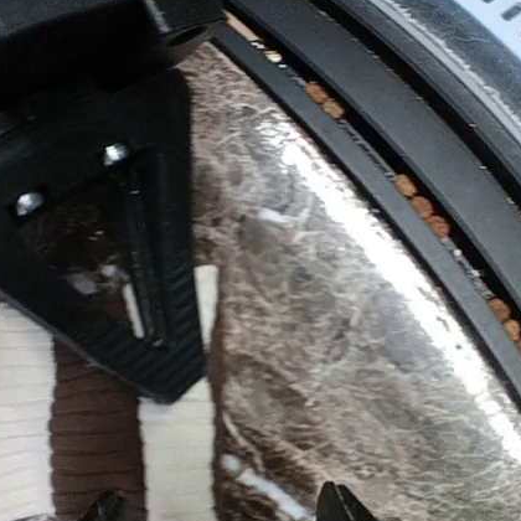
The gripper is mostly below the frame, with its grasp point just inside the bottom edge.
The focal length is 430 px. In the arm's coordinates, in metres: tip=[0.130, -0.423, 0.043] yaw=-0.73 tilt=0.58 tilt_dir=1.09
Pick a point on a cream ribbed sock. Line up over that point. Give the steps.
Cream ribbed sock: at (178, 431)
Going straight down, the gripper lands at: (240, 472)
Error right in the image ≈ -0.017 m
Error up in the image ≈ 0.014 m
Image right, in the arm's axes = (cos(yaw), sin(yaw)) = (cos(-0.73), sin(-0.73)) = (0.745, -0.667)
Image up, in the arm's axes = (-sin(yaw), cos(yaw)) = (0.667, 0.745)
Move = error right × image right + error up × image up = -0.017 × (0.745, -0.667) + 0.014 × (0.667, 0.745) = (-0.003, 0.022) m
New position = tip + move = (0.130, -0.423) + (-0.003, 0.022) = (0.127, -0.401) m
Distance to move = √((-0.003)² + 0.022²) = 0.022 m
Lined up already (within 0.02 m)? 0.022 ≥ 0.02, so no
